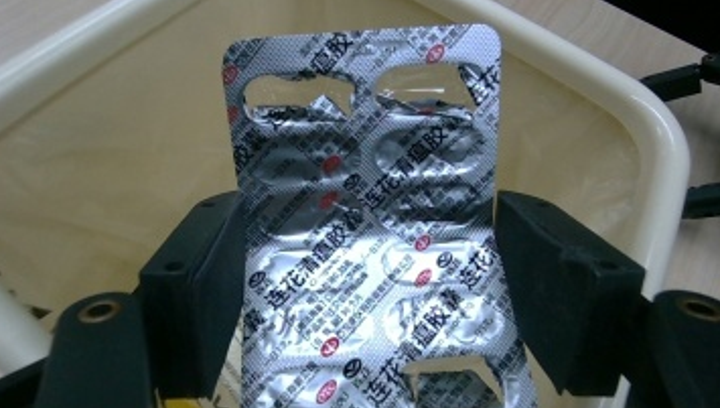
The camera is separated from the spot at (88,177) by 14cm.
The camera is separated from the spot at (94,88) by 12cm.
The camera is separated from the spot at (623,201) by 13cm.
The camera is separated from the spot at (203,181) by 19cm.
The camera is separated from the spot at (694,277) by 29cm.
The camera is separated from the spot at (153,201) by 17cm.
